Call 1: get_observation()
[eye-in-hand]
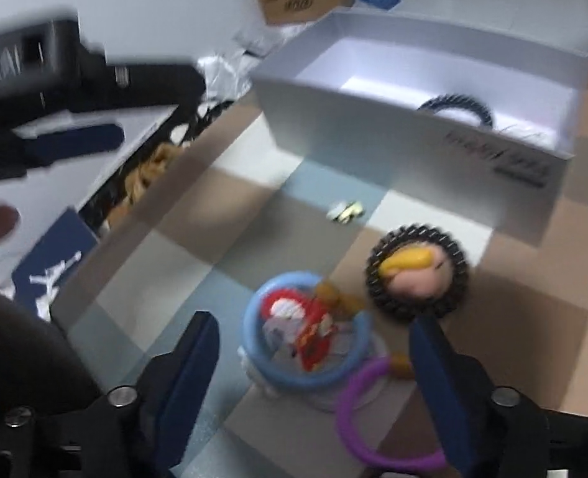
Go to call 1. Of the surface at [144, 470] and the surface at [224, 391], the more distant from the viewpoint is the surface at [224, 391].
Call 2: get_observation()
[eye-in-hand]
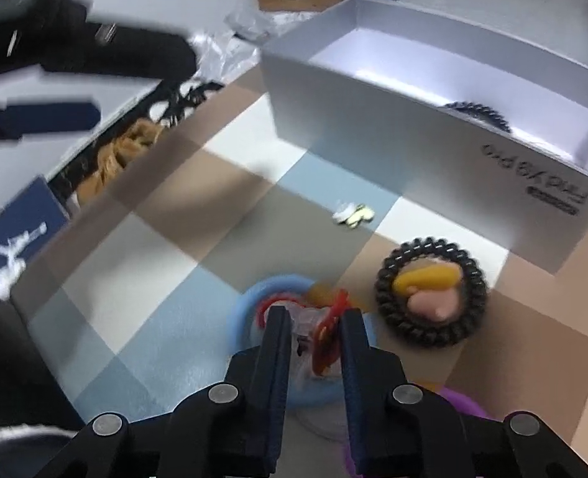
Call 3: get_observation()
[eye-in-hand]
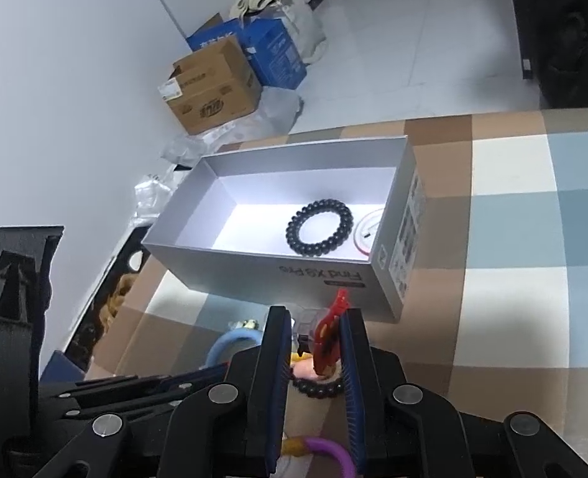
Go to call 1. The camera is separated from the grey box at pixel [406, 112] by sixteen centimetres.
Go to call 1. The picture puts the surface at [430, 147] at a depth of sixteen centimetres.
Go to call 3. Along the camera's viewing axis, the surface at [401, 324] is twenty-one centimetres out.
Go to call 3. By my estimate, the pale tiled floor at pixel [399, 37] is one hundred thirty-seven centimetres from the camera.
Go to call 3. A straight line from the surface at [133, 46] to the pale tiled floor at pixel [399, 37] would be one hundred three centimetres long.
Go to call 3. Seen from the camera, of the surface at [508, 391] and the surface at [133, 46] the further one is the surface at [133, 46].
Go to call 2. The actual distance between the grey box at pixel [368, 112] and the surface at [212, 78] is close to ninety-three centimetres.
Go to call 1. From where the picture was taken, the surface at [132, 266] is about twenty-three centimetres away.
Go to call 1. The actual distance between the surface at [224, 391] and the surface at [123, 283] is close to ten centimetres.
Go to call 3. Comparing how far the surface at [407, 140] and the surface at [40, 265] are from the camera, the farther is the surface at [407, 140].
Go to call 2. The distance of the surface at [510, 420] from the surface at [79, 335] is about nineteen centimetres.
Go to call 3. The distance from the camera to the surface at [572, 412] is thirteen centimetres.
